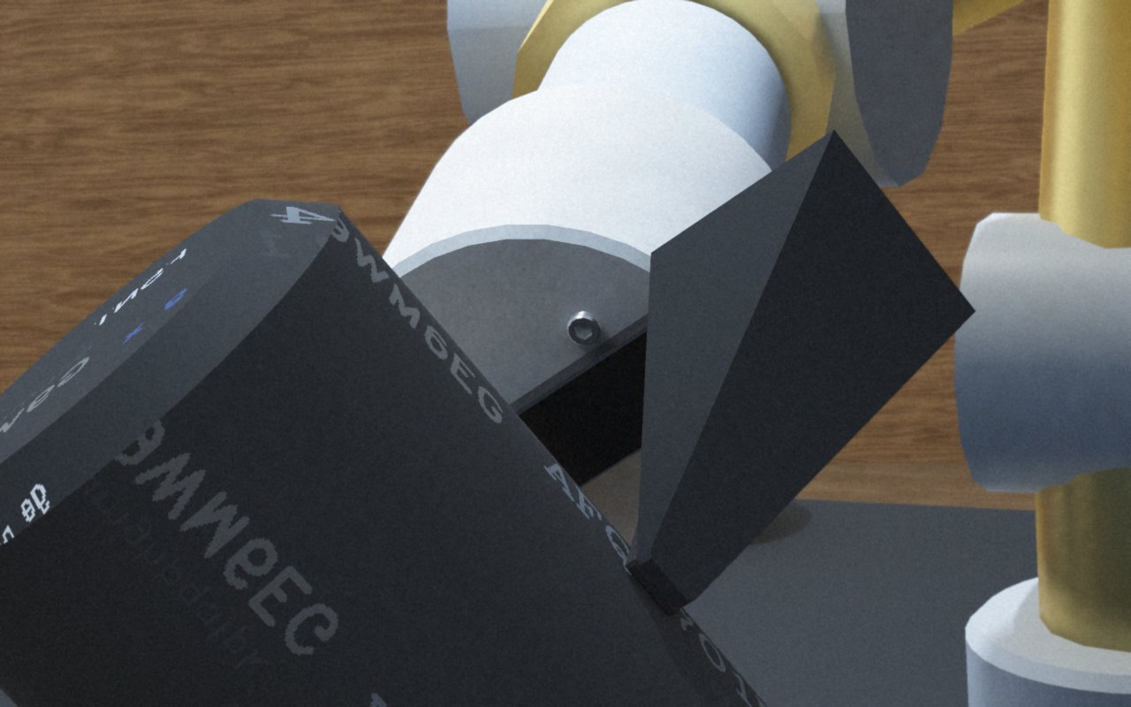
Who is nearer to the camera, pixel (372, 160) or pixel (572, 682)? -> pixel (572, 682)
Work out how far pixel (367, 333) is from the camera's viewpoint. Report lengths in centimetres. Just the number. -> 25.9
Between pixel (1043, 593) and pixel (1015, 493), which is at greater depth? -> pixel (1015, 493)
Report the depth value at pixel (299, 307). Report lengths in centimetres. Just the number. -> 25.3
